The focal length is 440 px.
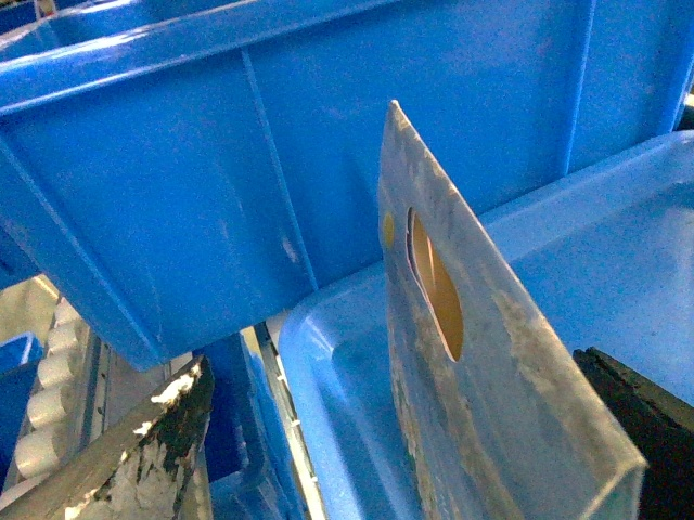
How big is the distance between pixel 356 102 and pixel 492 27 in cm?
8.3

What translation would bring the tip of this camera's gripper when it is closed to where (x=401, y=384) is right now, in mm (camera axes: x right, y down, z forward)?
(9, 26, 84)

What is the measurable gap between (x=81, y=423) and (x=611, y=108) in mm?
422

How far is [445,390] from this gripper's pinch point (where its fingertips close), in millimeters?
23

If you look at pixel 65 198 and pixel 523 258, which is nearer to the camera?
pixel 65 198

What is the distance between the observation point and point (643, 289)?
0.249 m

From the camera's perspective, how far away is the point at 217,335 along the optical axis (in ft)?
0.851

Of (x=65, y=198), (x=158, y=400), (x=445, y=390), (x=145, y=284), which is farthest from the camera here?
(x=145, y=284)

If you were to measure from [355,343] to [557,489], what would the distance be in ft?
0.632

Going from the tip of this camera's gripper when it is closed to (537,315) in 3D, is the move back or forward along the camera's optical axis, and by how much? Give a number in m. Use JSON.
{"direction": "back", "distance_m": 0.035}

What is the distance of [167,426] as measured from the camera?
77mm

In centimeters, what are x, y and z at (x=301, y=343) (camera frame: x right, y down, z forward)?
(-3.1, 4.0, 23.7)

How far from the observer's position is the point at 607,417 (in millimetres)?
54

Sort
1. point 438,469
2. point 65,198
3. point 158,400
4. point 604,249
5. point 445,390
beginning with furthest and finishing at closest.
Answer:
point 604,249 > point 65,198 > point 438,469 > point 445,390 > point 158,400

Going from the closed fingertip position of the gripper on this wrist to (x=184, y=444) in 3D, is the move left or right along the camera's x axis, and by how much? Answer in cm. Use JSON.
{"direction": "left", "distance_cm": 4.2}

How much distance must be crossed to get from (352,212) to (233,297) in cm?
8.3

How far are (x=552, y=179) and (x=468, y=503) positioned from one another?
0.255m

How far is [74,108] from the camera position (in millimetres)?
166

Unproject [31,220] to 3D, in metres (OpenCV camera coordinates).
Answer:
(-0.138, -0.021, 0.183)

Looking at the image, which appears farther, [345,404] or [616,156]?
[616,156]

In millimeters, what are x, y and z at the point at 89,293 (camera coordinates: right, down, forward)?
(-132, 11, 211)

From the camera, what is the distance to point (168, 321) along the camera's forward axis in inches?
9.46

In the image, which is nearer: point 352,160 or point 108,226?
point 108,226

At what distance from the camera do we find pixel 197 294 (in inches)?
9.36

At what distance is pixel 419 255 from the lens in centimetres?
11.7

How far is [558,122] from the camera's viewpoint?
0.921 ft

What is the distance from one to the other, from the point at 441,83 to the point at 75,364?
1.067 ft
